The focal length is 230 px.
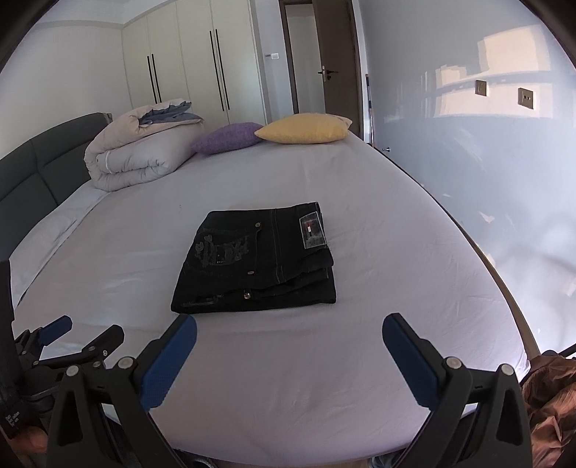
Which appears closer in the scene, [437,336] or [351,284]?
[437,336]

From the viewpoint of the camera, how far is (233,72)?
89.92 inches

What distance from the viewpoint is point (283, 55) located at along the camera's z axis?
2.473 meters

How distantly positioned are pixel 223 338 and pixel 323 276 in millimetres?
163

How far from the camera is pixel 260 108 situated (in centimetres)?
265.6

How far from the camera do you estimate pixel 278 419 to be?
0.175 meters

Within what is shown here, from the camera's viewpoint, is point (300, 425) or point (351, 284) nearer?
point (300, 425)

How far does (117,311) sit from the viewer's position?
0.315m

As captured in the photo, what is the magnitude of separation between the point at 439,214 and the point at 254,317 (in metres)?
0.438

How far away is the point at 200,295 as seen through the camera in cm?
31.6

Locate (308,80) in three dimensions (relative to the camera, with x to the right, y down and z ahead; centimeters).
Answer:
(29.7, -225.5, 275.5)

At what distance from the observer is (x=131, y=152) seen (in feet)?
2.888

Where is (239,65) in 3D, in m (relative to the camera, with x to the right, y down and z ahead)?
(-0.606, -2.148, 2.253)

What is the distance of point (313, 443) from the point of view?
0.150 m

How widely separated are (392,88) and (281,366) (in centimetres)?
255.9

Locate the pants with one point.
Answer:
(257, 259)

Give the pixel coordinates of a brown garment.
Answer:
(554, 398)

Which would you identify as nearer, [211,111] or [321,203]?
[321,203]

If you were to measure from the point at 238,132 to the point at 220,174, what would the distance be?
382 millimetres
